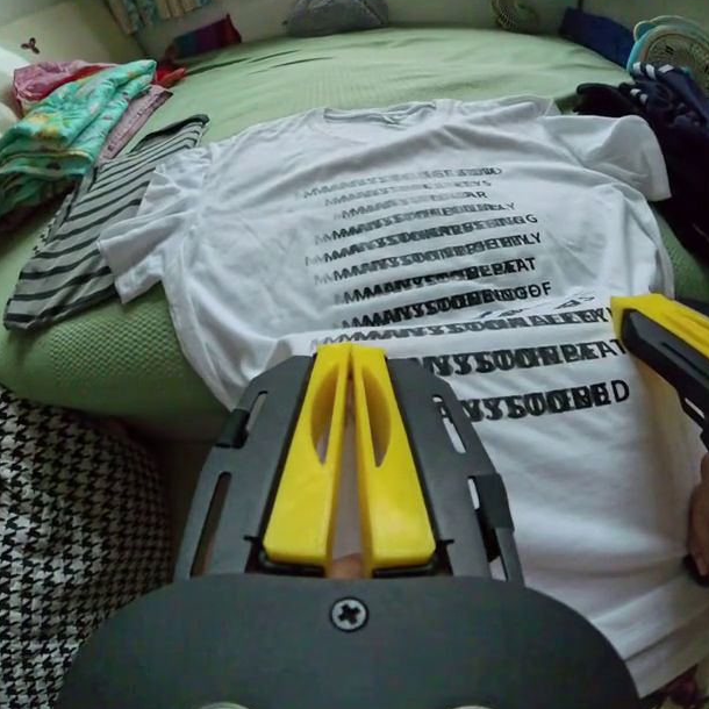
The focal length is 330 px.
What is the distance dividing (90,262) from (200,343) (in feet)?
0.791

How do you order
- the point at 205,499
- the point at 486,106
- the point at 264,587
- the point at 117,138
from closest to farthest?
the point at 264,587
the point at 205,499
the point at 486,106
the point at 117,138

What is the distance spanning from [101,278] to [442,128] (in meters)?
0.503

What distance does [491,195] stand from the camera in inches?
12.93

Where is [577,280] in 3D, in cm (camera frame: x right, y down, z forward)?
(21.9, -7.4, 27.3)

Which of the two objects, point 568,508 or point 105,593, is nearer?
point 568,508

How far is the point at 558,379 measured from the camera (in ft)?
0.520

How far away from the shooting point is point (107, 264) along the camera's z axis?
0.332m

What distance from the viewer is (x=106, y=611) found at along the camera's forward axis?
37.7 cm

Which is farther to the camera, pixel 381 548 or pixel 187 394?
pixel 187 394

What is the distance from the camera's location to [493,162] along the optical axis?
365 mm

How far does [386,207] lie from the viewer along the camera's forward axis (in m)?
0.336

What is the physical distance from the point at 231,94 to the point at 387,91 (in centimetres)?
42.6

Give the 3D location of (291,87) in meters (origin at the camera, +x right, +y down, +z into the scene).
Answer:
(-0.140, -0.594, 0.577)

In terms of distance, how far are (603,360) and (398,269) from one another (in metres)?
0.196

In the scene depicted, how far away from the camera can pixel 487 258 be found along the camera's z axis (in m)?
0.291

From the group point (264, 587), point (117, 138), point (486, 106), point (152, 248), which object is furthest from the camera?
point (117, 138)

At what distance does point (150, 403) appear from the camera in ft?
1.098

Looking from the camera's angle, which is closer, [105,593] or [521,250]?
[521,250]

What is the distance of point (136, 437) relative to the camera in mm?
616

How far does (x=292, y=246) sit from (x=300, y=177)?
12.1 cm

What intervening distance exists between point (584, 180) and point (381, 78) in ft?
1.620

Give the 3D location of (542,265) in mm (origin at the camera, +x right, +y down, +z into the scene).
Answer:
(183, -88, 282)
